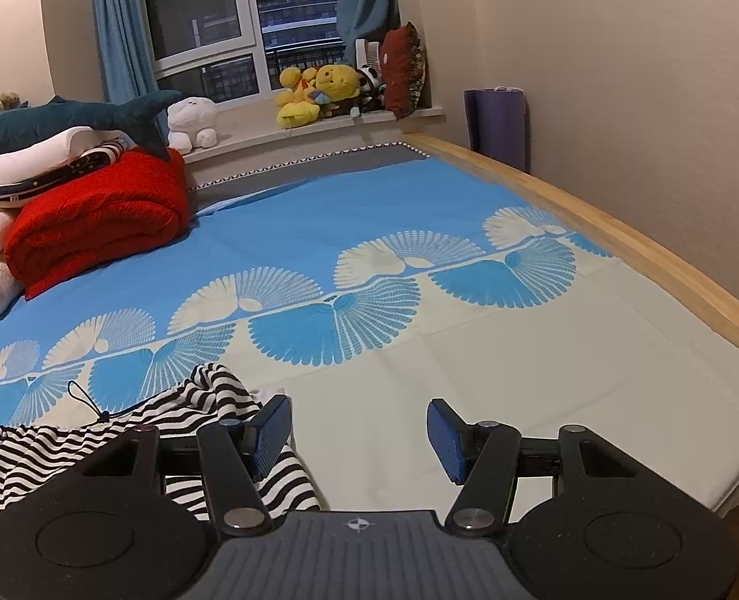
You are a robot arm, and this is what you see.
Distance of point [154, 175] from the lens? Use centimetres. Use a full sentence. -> The estimated depth of point [154, 175] from the camera is 90.8 centimetres.
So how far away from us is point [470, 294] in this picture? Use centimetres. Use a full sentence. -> From the viewpoint of this photo, point [470, 294] is 56.6 centimetres away.
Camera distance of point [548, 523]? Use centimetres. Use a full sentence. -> Measured from the camera, point [548, 523] is 5.1 centimetres away.
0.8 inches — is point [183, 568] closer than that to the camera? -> No
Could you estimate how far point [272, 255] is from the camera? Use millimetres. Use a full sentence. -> The depth of point [272, 255] is 768 millimetres.
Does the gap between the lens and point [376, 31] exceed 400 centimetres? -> No
